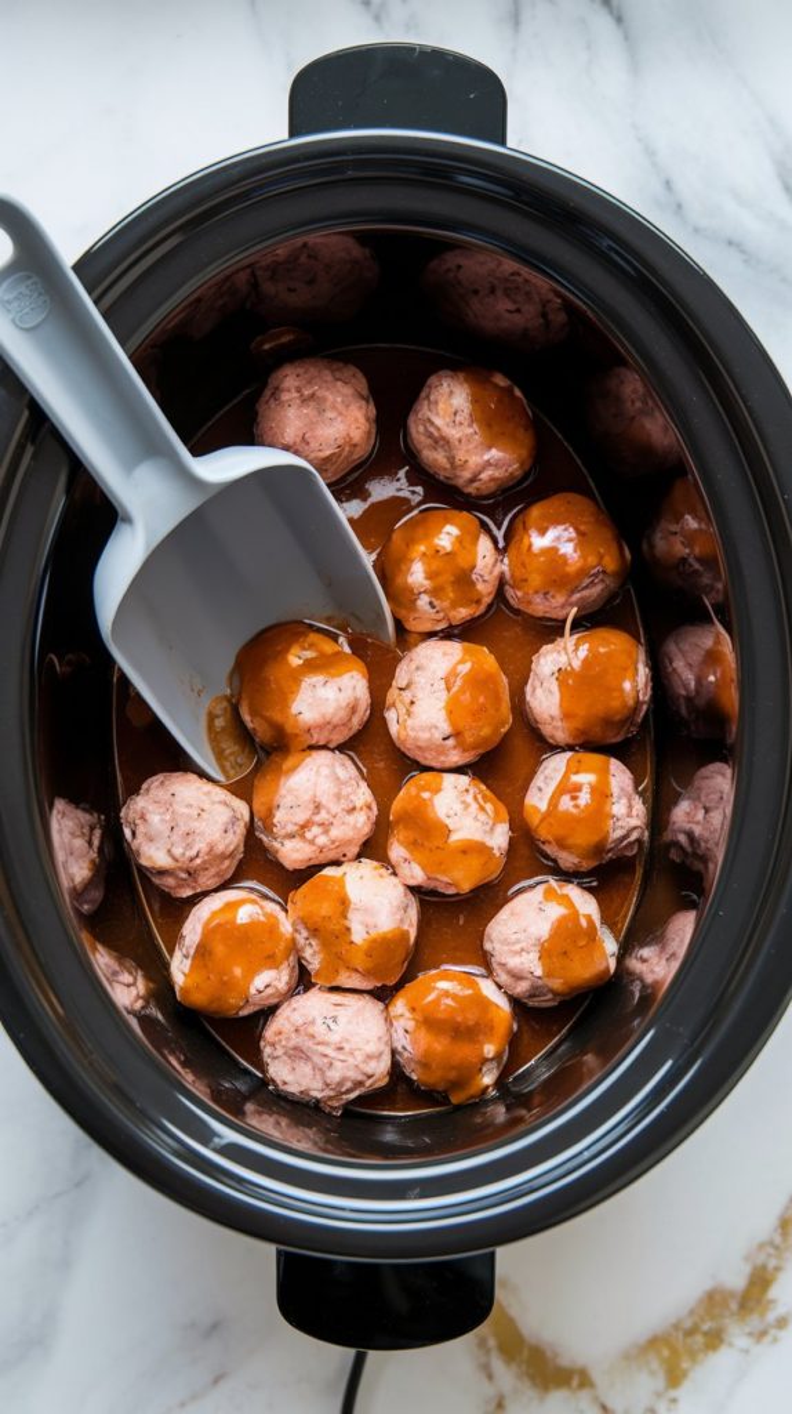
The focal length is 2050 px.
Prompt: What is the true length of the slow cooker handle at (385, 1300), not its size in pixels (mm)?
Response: 75 millimeters

